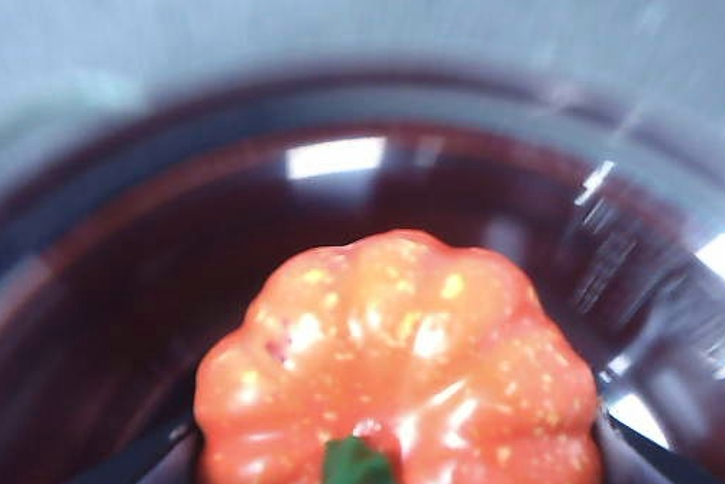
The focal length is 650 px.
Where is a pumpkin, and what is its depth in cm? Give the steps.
Pixel: (417, 373)
Opposite edges: (203, 448), (590, 433)
Span in the image = √((590 - 203)² + (448 - 433)²) = 387 px
Physical span ≈ 7.1 cm
Depth = focal length · physical span / span in the image = 650 · 7.1 / 387 = 11.9 cm
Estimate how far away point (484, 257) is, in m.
0.130
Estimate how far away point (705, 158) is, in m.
0.166
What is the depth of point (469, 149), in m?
0.185
